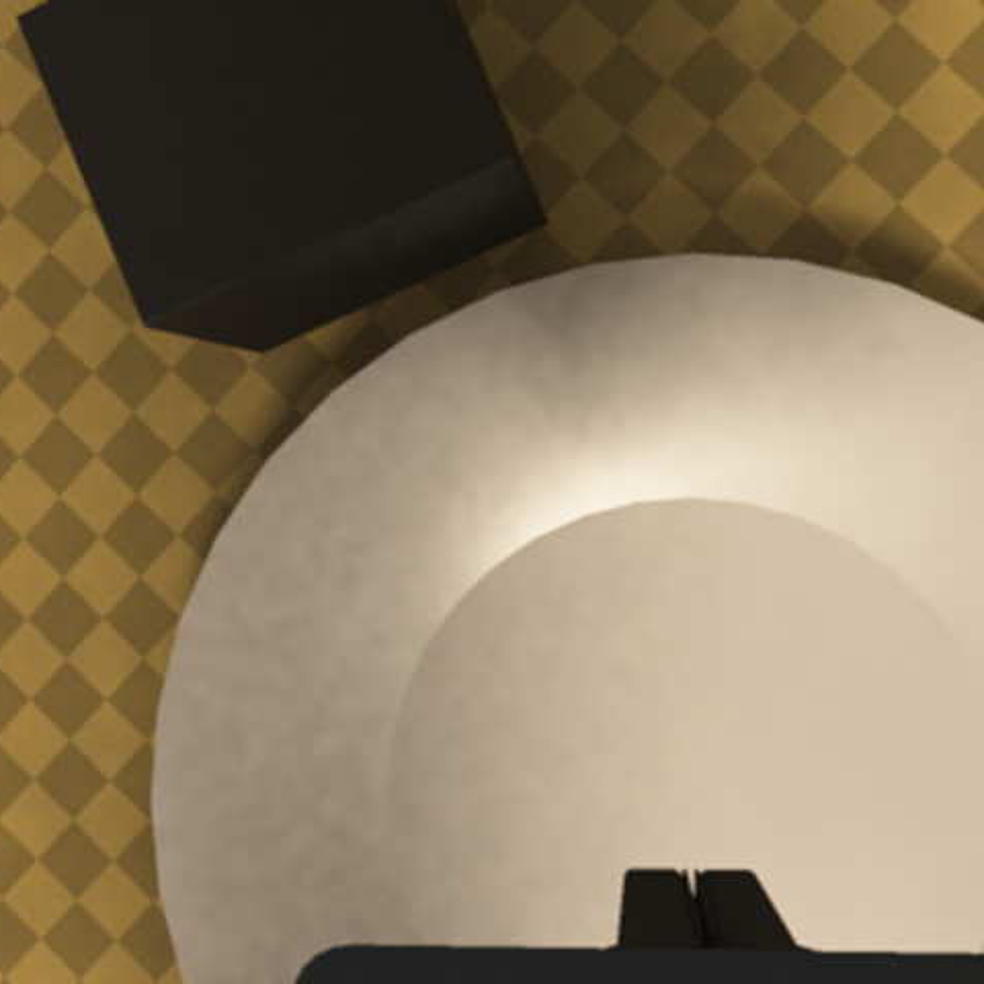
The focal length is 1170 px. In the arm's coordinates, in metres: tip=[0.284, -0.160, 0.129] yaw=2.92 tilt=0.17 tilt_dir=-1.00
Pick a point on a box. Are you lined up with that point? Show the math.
Box: at (279, 152)
Where the gripper would land: (687, 730)
Gap right in the image: about -0.070 m
Gap up in the image: about 0.108 m
Image right, in the arm's axes = (cos(yaw), sin(yaw)) = (cos(2.92), sin(2.92)) = (-0.976, 0.220)
Image up, in the arm's axes = (-sin(yaw), cos(yaw)) = (-0.220, -0.976)
Move = gap right * image right + gap up * image up = -0.070 * (-0.976, 0.220) + 0.108 * (-0.220, -0.976) = (0.045, -0.121) m
Goal = tip + move = (0.284, -0.160) + (0.045, -0.121) = (0.329, -0.281) m
Distance to move = sqrt(0.045^2 + (-0.121)^2) = 0.129 m
Lined up (within 0.02 m)? 0.129 >= 0.02, so no
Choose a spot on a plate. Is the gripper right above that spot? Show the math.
Plate: at (683, 636)
Where the gripper would land: (687, 730)
Gap right in the image: about -0.001 m
Gap up in the image: about 0.020 m
Image right, in the arm's axes = (cos(yaw), sin(yaw)) = (cos(2.92), sin(2.92)) = (-0.976, 0.220)
Image up, in the arm's axes = (-sin(yaw), cos(yaw)) = (-0.220, -0.976)
Move = gap right * image right + gap up * image up = -0.001 * (-0.976, 0.220) + 0.020 * (-0.220, -0.976) = (-0.003, -0.020) m
Goal = tip + move = (0.284, -0.160) + (-0.003, -0.020) = (0.281, -0.180) m
Distance to move = sqrt((-0.003)^2 + (-0.020)^2) = 0.02022 m
Lined up (within 0.02 m)? 0.02022 >= 0.02, so no
